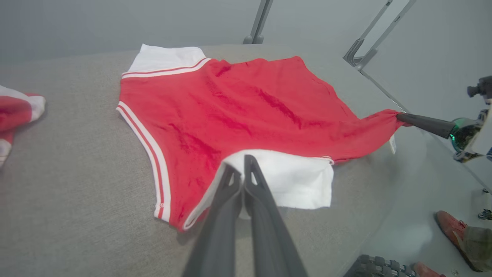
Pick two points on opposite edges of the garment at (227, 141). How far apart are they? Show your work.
Physical size ~ 35.0 cm
Endpoints: (135, 133), (365, 154)
Apparent size = sqrt((365 - 135)**2 + (154 - 133)**2) = 231 px
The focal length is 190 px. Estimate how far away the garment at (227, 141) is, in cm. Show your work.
Distance = focal length * physical size / apparent size = 190 * 35.0 / 231 = 28.8 cm
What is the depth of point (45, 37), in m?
0.450
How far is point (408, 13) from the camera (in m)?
1.011
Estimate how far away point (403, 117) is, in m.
0.322
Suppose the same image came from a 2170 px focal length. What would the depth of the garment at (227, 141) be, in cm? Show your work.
Distance = focal length * physical size / apparent size = 2170 * 35.0 / 231 = 328.8 cm
